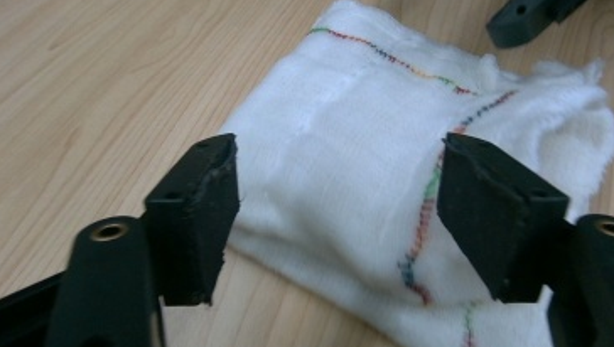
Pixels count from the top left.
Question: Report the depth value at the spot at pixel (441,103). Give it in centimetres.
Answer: 14.7

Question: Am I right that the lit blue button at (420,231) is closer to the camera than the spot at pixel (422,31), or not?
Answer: not in frame

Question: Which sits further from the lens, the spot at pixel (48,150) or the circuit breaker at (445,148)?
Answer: not in the image

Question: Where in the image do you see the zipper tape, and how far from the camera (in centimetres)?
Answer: not in this picture

